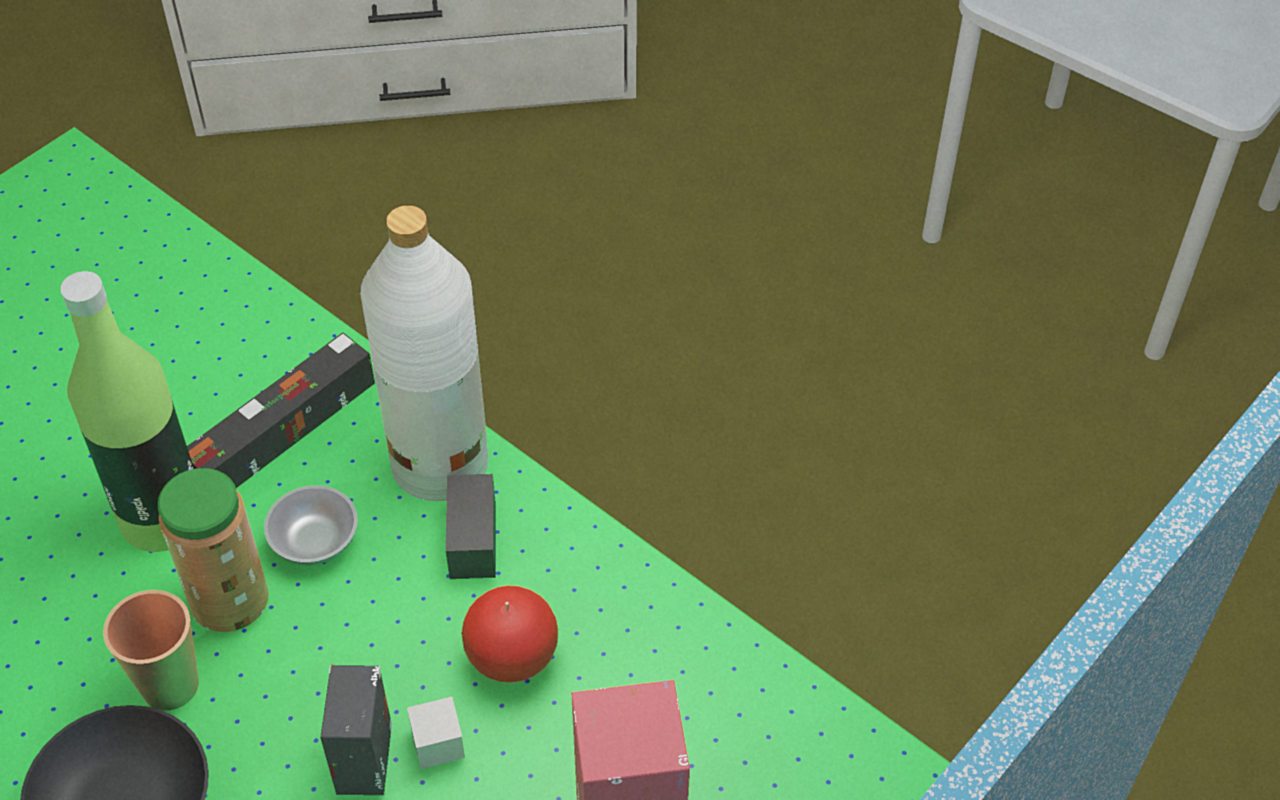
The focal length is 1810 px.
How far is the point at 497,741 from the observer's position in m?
1.454

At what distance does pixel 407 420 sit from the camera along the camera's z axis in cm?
151.2

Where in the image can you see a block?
[471,526]

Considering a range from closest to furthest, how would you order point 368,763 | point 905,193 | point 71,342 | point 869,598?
point 368,763, point 71,342, point 869,598, point 905,193

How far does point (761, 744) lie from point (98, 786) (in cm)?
52.5

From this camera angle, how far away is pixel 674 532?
243.7cm

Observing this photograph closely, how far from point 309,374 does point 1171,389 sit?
1.434 metres

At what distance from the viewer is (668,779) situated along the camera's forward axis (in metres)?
1.242

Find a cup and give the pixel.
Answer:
(150,637)

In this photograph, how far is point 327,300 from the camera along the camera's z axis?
105.99 inches

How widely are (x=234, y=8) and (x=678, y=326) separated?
81.9 cm

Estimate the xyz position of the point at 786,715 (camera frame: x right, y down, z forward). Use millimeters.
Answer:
(119, 256, 1470)

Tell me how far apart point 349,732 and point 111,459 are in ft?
1.017

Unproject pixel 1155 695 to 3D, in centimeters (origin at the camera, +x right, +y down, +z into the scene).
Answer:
(31.4, 18.0, 110.1)

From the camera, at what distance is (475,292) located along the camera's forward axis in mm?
2704

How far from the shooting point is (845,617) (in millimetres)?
2356

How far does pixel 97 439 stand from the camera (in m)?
1.443

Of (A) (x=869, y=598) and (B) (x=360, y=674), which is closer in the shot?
(B) (x=360, y=674)

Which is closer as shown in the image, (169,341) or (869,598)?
(169,341)
